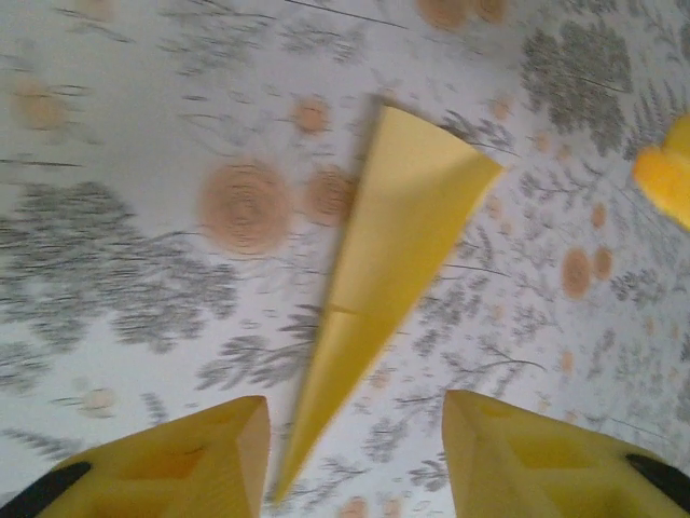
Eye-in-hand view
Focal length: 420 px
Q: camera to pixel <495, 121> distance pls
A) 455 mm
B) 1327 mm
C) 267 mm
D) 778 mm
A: C
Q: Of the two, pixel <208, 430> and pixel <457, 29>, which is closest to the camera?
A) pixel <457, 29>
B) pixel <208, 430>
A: B
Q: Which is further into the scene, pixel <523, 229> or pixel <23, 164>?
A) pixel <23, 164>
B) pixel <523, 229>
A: B
